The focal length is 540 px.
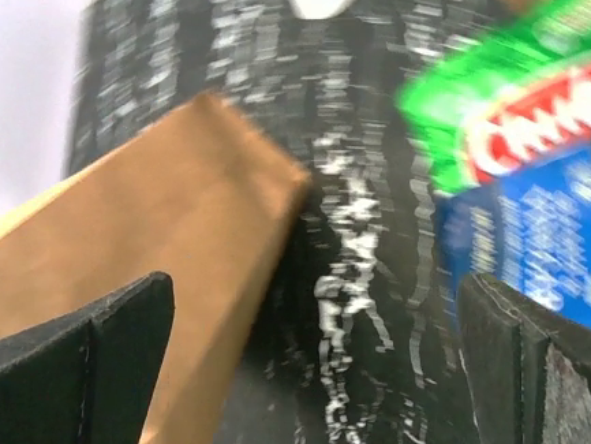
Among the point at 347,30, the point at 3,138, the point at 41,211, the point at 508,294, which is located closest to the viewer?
the point at 508,294

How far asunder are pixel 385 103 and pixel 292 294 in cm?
19.0

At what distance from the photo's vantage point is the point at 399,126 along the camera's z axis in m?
0.442

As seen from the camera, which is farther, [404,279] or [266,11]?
[266,11]

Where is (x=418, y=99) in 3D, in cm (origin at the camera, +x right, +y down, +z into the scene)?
(9.4, -9.4, 40.3)

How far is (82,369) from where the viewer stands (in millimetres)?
96

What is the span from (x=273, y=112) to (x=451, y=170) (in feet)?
0.750

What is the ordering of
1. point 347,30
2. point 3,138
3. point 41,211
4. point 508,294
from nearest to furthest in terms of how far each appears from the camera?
point 508,294, point 41,211, point 347,30, point 3,138

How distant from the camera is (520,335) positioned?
3.88 inches

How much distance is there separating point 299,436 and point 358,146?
10.04 inches

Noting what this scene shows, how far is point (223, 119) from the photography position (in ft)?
1.537

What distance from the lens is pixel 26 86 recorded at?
0.892 meters

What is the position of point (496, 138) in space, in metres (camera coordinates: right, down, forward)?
(0.141, -0.058, 0.364)

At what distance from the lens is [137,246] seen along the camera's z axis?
34.3cm

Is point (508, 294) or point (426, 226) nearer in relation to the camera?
point (508, 294)

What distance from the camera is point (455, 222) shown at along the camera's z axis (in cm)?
36.9

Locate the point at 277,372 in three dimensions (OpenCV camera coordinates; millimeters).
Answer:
(-15, 136, 492)

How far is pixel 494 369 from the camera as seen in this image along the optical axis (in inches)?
4.46

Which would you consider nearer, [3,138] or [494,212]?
[494,212]

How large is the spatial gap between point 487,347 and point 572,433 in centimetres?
4.1

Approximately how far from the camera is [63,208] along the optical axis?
1.068ft

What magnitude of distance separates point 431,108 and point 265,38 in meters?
0.261

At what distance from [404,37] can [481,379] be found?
387 mm
